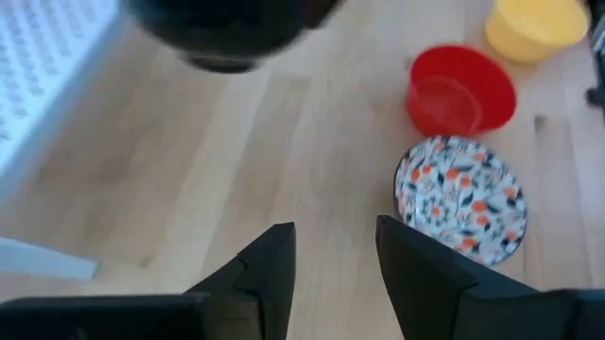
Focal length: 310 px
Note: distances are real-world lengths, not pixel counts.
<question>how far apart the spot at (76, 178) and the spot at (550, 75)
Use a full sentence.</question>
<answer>The actual distance between the spot at (76, 178) and the spot at (550, 75) is close to 584 millimetres.</answer>
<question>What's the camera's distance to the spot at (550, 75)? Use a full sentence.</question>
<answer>Measured from the camera, the spot at (550, 75) is 408 millimetres away.</answer>
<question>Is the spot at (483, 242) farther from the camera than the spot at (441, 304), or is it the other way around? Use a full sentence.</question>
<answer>Checking the spot at (483, 242) against the spot at (441, 304), the farther from the camera turns out to be the spot at (483, 242).</answer>
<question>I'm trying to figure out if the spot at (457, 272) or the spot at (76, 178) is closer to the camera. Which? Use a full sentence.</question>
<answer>Between the spot at (457, 272) and the spot at (76, 178), the one that comes first in depth is the spot at (457, 272).</answer>
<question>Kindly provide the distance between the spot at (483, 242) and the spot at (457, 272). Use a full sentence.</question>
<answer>The straight-line distance between the spot at (483, 242) and the spot at (457, 272) is 255 millimetres.</answer>
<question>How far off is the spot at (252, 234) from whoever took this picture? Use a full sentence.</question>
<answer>The picture puts the spot at (252, 234) at a depth of 293 millimetres.</answer>
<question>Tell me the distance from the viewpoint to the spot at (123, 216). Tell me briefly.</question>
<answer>The depth of the spot at (123, 216) is 289 millimetres.</answer>
